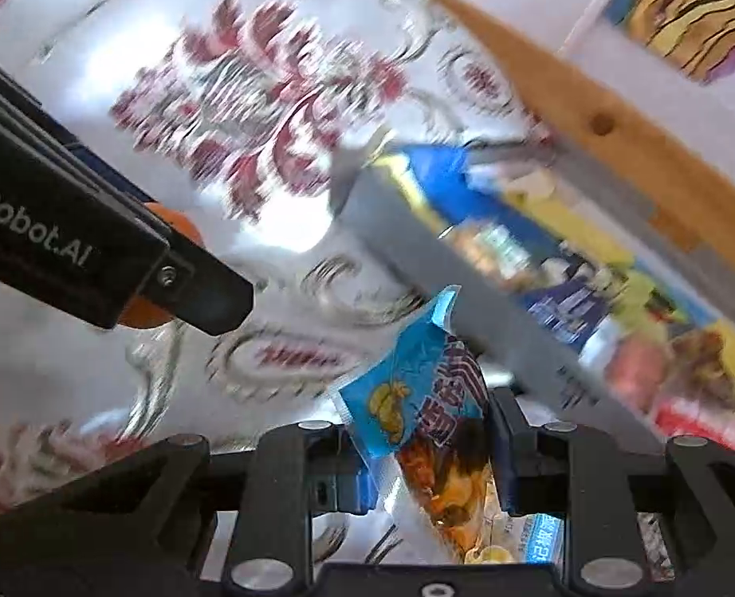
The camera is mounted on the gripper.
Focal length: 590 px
(1) Does the camera see the blue snack packet seen at column 424, row 412 at a greater distance than point column 696, row 76?
Solution: No
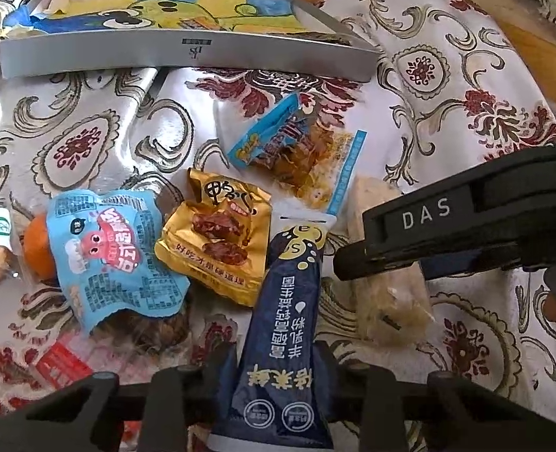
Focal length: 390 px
(2) Does the camera see the gold pack seen at column 219, row 236 at a greater distance than the grey tray seen at column 188, row 52?
Solution: No
